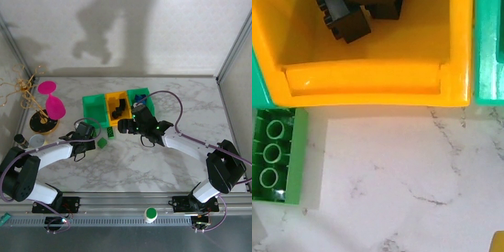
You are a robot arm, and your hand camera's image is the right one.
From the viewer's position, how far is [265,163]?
0.777 feet

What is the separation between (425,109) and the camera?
236 mm

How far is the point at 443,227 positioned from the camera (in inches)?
8.54

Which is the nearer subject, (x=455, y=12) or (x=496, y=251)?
(x=496, y=251)

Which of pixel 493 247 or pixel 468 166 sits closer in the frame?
pixel 493 247

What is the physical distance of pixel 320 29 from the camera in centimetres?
26.3

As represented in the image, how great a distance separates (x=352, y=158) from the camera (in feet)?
0.785

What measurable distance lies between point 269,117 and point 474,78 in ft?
0.440

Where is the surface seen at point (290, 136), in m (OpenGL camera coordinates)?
(-0.059, -0.007, -0.235)

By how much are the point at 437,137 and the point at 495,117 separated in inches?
1.40

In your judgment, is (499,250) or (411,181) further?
(411,181)

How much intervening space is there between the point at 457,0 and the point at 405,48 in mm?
80

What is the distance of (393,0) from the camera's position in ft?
0.727

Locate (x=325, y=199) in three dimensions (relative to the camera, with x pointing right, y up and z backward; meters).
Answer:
(-0.035, -0.048, -0.237)

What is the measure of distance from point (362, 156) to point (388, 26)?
92 mm

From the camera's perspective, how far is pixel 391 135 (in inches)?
9.33

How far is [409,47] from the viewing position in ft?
0.800

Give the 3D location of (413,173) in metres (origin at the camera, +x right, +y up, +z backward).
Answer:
(0.021, -0.029, -0.228)

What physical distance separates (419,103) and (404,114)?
3.3 centimetres

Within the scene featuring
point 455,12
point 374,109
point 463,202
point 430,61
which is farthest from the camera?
point 374,109

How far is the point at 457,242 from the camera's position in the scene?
21.3 cm

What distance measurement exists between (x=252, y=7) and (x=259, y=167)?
0.339 feet

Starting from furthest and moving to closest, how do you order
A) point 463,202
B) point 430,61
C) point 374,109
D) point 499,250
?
point 374,109 → point 463,202 → point 430,61 → point 499,250
